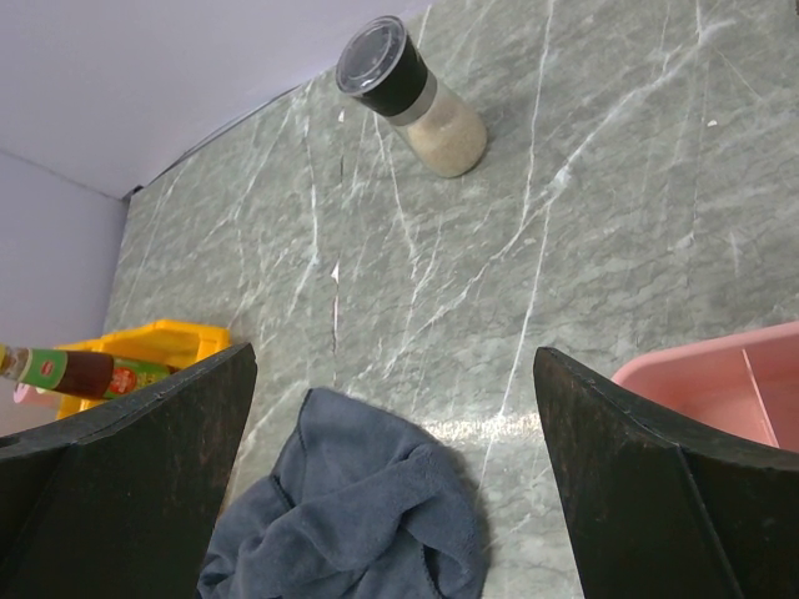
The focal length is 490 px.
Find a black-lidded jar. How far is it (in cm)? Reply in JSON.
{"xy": [381, 71], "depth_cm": 33.2}
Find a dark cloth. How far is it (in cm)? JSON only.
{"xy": [362, 514], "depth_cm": 35.5}
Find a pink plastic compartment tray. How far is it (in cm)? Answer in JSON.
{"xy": [733, 383], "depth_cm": 25.9}
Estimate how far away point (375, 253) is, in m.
0.47
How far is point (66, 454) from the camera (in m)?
0.07
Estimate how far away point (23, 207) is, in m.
0.77
